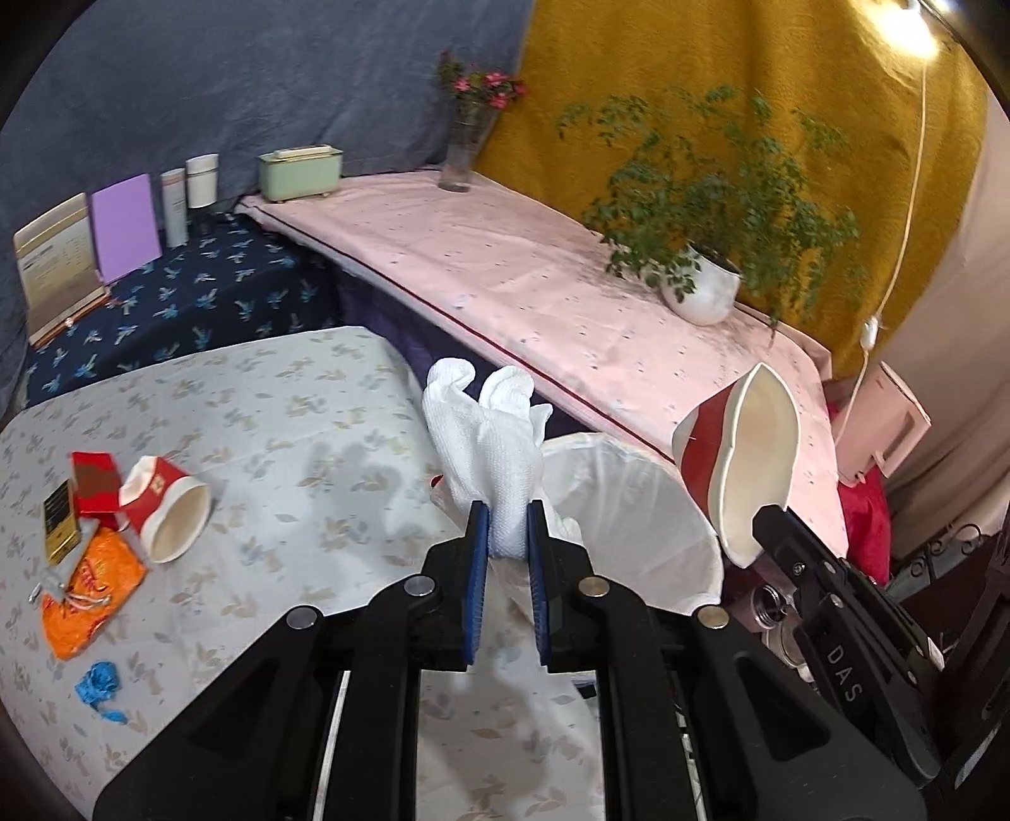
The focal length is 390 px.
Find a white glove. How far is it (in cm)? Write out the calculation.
Location: (485, 446)
Opposite edges: (439, 455), (543, 465)
Size in pixels = √((543 − 439)² + (465 − 455)²) = 104 px
Physical size ≈ 3.9 cm
Distance = focal length × physical size / size in pixels = 390 × 3.9 / 104 = 14.6 cm
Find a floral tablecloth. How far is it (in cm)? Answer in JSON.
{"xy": [303, 455], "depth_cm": 33.4}
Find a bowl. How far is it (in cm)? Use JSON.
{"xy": [741, 465], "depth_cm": 16.1}
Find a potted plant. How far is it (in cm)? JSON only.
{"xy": [701, 287], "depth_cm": 64.4}
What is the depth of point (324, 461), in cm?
33.6
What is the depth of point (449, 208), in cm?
85.2
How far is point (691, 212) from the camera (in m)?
0.64
